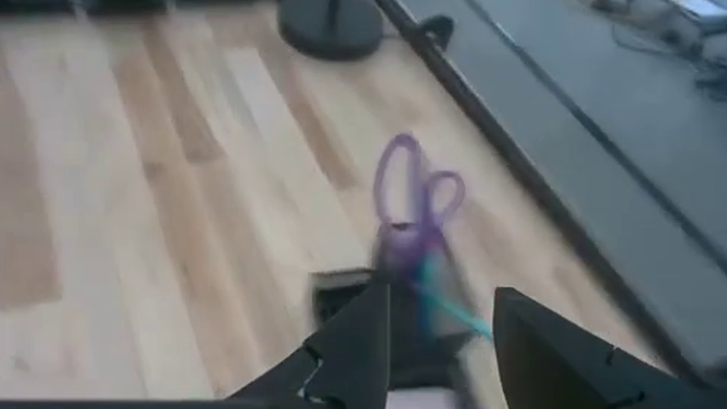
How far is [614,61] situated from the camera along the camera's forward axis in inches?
100.70

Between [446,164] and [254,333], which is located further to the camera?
[446,164]

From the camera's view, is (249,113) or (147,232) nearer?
(147,232)

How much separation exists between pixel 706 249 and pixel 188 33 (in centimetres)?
198.6

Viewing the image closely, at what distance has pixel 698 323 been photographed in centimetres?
155.2

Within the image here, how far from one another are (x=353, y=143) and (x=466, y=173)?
14.3 cm

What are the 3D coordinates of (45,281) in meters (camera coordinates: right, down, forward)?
(-0.269, 0.066, 0.424)

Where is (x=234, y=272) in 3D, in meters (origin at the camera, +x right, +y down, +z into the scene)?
(-0.119, 0.064, 0.456)

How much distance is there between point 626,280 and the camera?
50.3cm

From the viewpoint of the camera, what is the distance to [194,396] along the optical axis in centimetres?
38.5

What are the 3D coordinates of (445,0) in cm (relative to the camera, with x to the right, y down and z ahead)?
(45.4, -112.2, 266.5)

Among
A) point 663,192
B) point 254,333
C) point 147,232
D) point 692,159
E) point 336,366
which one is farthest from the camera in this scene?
point 692,159

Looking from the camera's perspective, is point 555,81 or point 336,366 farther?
point 555,81

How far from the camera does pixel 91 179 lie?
0.49 meters

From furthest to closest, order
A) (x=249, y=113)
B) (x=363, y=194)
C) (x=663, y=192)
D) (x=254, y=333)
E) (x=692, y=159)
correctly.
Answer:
(x=692, y=159)
(x=663, y=192)
(x=249, y=113)
(x=363, y=194)
(x=254, y=333)

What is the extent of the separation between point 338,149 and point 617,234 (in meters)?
1.56

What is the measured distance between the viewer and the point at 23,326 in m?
0.40

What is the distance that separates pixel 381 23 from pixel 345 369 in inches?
27.92

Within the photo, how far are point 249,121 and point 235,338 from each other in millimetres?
269

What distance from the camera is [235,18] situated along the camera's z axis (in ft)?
2.30

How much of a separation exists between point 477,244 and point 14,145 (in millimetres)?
485

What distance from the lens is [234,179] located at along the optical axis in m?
0.53

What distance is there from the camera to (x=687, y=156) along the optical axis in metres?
2.14
